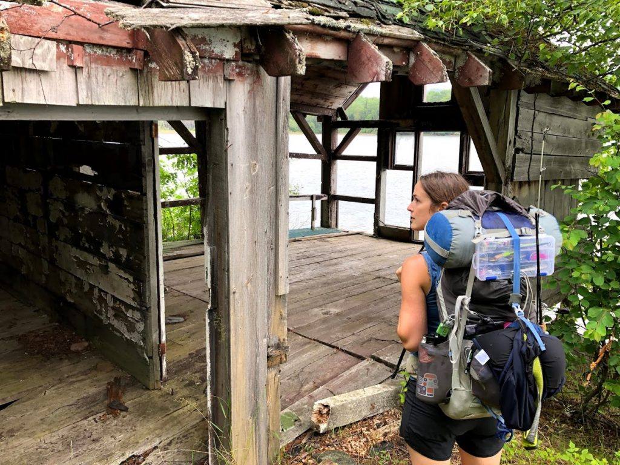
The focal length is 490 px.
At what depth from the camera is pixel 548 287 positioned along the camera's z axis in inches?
142

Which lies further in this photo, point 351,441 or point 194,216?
point 194,216

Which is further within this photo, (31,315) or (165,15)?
(31,315)

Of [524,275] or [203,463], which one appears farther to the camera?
[203,463]

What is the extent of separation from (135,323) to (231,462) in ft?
4.93

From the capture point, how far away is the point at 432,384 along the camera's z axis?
1960 millimetres

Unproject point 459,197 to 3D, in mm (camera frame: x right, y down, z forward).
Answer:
(620, -147, 2020)

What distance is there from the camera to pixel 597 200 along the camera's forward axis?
3.46m

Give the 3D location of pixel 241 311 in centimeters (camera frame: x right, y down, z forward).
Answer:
(-38, 44, 270)

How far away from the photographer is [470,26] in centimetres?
445

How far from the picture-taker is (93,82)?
2.01m

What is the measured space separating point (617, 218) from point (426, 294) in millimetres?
2895

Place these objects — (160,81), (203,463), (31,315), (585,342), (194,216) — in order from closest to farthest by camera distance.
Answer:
(160,81) → (203,463) → (585,342) → (31,315) → (194,216)

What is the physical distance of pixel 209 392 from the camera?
288 cm

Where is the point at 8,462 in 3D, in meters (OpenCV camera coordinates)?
(-1.87, 1.43, 3.03)

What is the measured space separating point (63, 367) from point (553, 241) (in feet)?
13.2

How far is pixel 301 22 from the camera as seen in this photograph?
7.02 feet

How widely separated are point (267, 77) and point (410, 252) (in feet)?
22.1

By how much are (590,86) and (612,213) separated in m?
1.59

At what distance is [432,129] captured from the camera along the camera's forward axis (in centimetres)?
910

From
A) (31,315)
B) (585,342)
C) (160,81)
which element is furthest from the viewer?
(31,315)

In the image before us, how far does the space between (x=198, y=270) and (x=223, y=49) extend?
209 inches

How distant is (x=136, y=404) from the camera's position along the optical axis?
3699 millimetres
